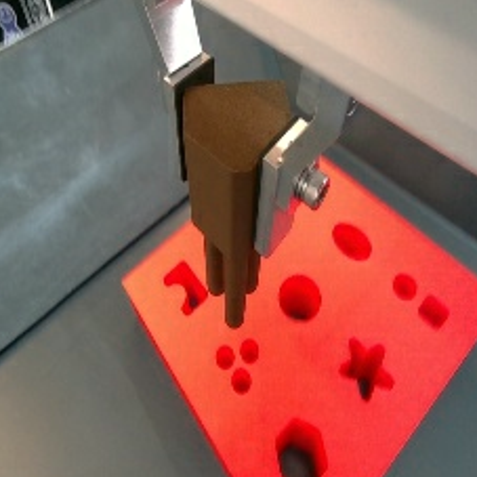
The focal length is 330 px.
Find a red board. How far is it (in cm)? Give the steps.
Pixel: (358, 324)
Edge pixels: (195, 417), (462, 264)
Apparent size = √((462 − 195)² + (417 − 264)²) = 308 px
Actual size ≈ 24.0 cm
Distance = focal length × actual size ÷ apparent size = 330 × 24.0 ÷ 308 = 25.7 cm
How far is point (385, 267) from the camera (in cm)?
28.1
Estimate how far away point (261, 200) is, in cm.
11.9
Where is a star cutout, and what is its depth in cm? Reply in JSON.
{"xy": [364, 364], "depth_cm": 25.9}
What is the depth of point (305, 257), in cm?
29.6
